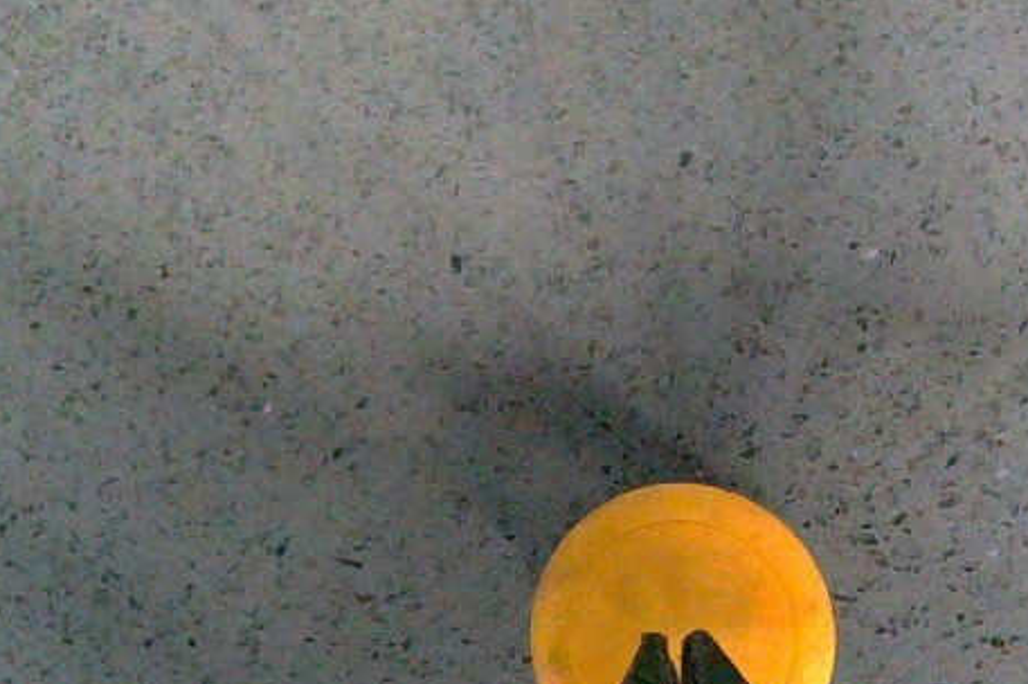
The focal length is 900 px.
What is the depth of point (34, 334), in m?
0.21
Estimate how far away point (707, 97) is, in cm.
20.1
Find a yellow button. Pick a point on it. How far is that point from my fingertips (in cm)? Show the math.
Where the fingertips would meet: at (676, 659), depth ≈ 10.0 cm
Yellow button: at (684, 570), depth ≈ 11.1 cm
Ahead = object depth - fingertip depth = 11.1 - 10.0 = 1.1 cm
Right of the fingertips ≈ 0.2 cm
Down from the fingertips ≈ -0.9 cm
Distance = sqrt(ahead^2 + right^2 + down^2) = sqrt(1.1^2 + 0.2^2 + (-0.9)^2) = 1.4 cm
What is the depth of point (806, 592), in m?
0.11
